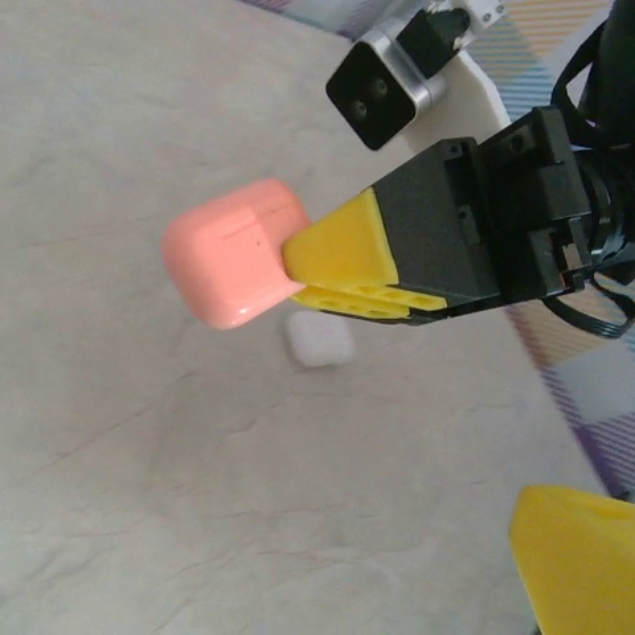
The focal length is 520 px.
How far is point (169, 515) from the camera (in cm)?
28.9
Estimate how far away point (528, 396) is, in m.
0.587
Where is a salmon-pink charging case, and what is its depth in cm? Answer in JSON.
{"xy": [221, 248], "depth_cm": 17.9}
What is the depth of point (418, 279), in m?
0.180
